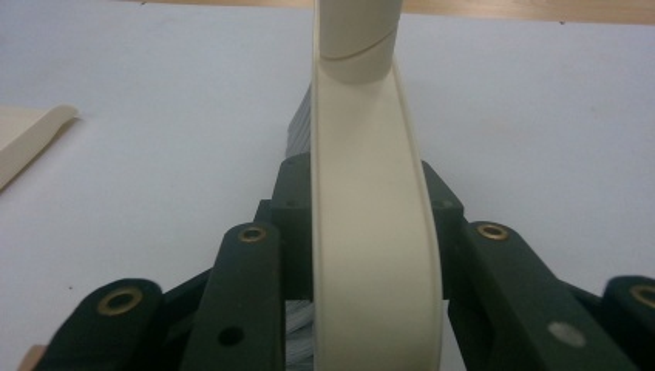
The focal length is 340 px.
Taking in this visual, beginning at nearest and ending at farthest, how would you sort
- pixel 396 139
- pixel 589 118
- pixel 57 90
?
pixel 396 139
pixel 589 118
pixel 57 90

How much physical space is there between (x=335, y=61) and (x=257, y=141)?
0.398 ft

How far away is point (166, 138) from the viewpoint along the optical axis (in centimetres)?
21.5

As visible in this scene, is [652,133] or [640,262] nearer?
[640,262]

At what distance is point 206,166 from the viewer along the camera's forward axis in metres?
0.197

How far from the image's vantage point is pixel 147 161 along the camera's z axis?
204mm

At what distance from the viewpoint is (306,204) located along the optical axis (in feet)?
0.269

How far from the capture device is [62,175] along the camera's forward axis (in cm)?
20.2

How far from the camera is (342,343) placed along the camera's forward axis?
0.211 feet

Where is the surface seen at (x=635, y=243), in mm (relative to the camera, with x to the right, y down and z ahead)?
(134, 25, 145)

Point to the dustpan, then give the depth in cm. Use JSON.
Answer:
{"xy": [30, 139], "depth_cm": 20.5}

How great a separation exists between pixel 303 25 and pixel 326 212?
0.888 ft

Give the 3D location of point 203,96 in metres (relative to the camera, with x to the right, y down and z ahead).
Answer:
(-0.089, -0.064, 0.241)

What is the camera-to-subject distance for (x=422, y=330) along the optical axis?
6.6 cm

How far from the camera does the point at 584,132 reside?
189 mm

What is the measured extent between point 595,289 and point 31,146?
307 millimetres

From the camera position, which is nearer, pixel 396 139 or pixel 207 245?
pixel 396 139

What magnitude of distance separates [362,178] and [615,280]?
0.171 ft
